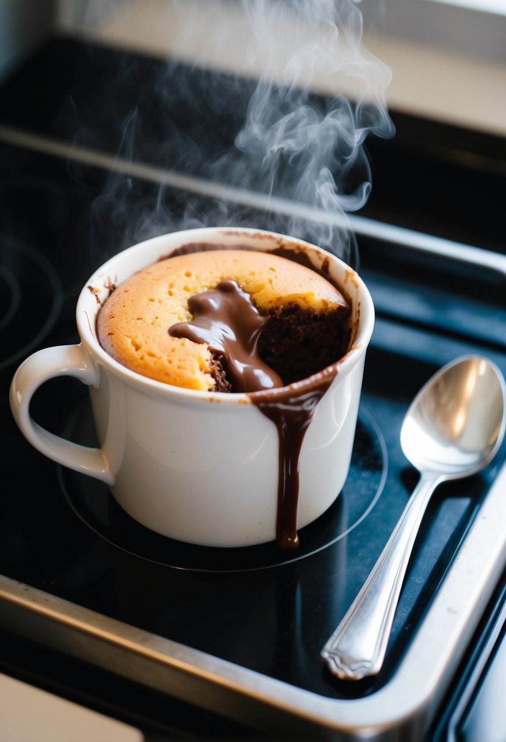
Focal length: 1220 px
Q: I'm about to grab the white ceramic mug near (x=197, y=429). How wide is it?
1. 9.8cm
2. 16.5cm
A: 1
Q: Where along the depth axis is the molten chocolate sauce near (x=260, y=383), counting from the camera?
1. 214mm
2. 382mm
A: 2
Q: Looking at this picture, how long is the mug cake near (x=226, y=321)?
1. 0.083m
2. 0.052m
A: 1
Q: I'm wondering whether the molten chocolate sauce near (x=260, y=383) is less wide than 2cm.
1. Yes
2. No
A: 2
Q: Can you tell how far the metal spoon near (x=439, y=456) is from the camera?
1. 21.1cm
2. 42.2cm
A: 2
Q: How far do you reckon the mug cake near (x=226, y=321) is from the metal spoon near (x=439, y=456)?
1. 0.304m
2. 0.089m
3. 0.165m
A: 2
